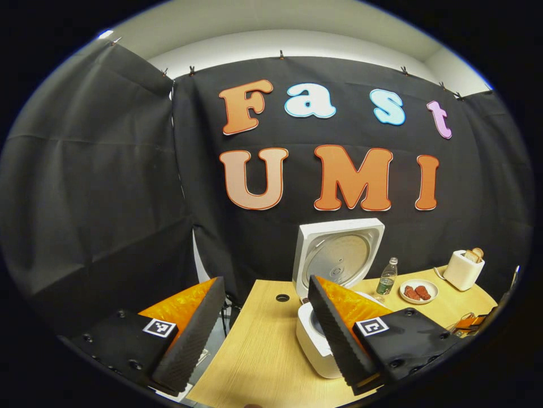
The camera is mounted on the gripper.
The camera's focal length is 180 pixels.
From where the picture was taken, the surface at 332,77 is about 60.6 cm away.
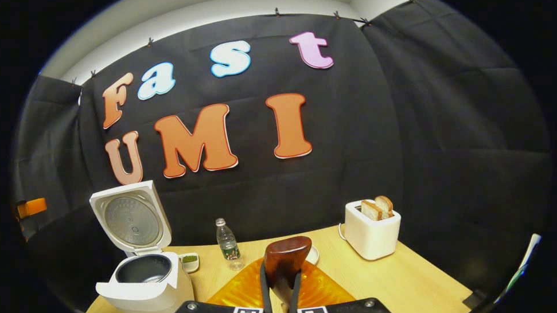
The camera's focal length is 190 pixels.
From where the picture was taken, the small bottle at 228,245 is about 51.4 cm away.
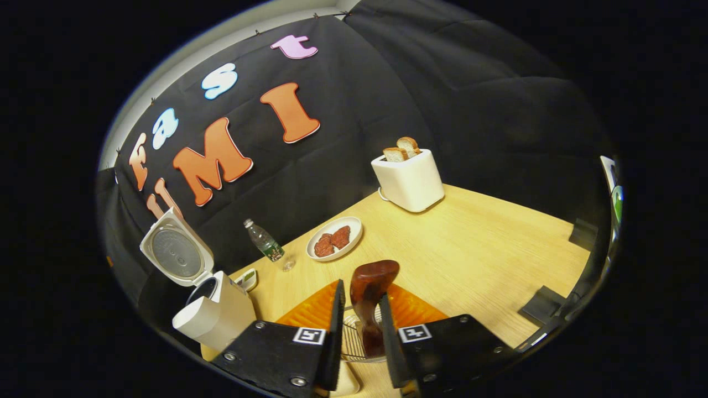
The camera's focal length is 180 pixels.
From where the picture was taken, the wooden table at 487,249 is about 24.8 cm away.
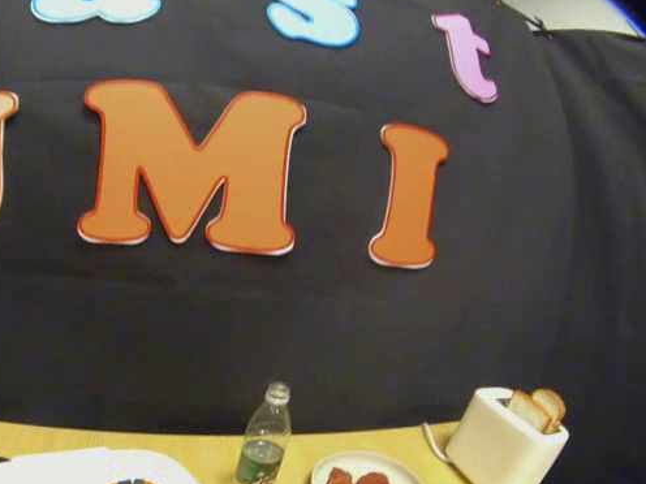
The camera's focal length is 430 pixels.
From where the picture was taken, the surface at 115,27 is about 53.3 cm away.
